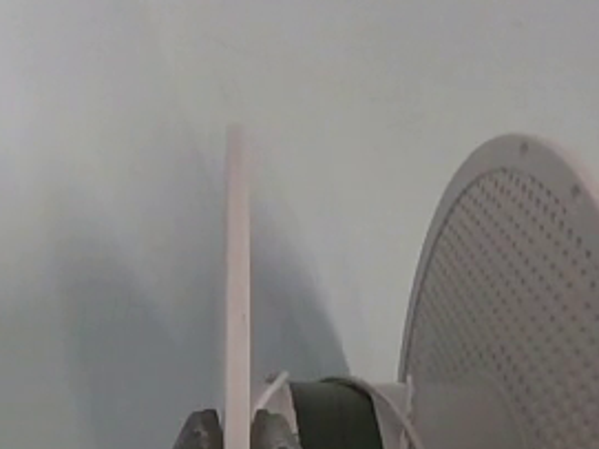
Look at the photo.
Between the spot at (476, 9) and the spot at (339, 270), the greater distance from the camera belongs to the spot at (476, 9).
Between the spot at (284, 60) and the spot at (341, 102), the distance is 1.2 inches.
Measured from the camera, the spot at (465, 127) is 14.8 inches away.
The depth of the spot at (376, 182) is 14.2 inches.
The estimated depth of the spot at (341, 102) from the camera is 14.7 inches.
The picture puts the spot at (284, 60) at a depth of 14.8 inches.
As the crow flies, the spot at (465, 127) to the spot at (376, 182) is 1.9 inches.
